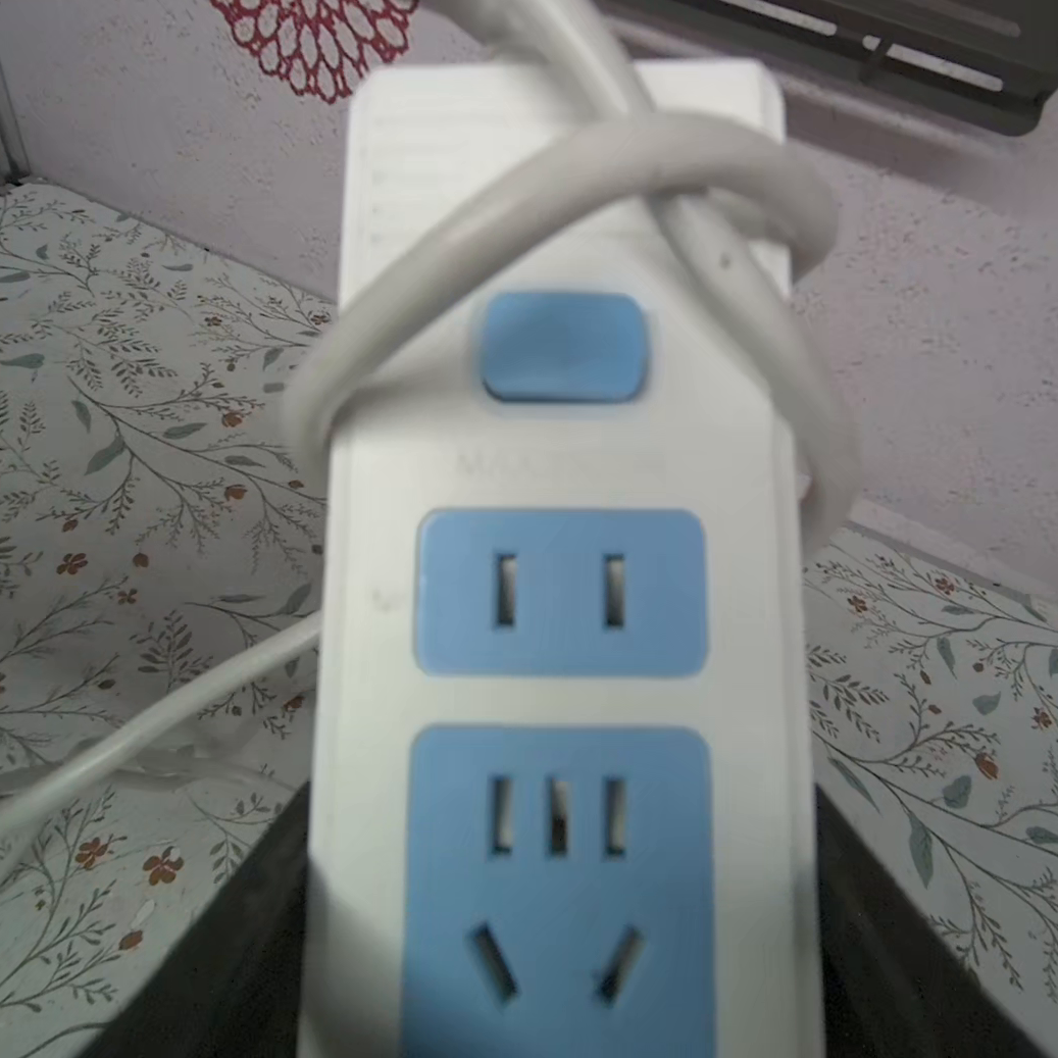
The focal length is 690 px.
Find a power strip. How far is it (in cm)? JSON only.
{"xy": [559, 459], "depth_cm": 7.8}
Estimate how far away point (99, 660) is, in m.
0.412
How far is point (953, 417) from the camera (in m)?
0.573
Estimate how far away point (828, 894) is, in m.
0.077
